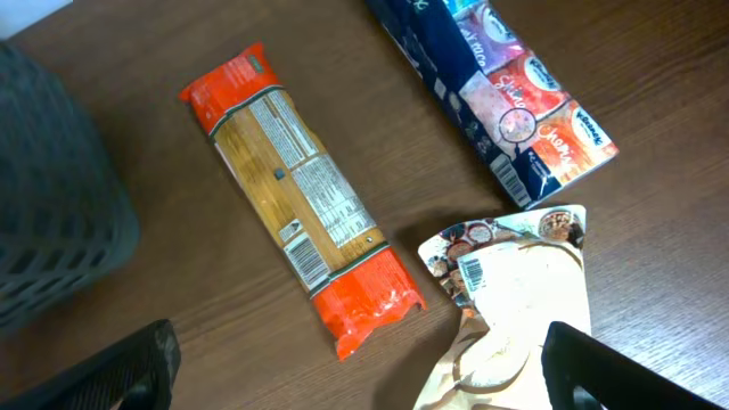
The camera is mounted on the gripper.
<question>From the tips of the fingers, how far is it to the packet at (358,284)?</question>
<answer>Approximately 8.4 inches.</answer>
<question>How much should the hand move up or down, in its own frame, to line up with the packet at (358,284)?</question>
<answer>4.5 inches down.</answer>
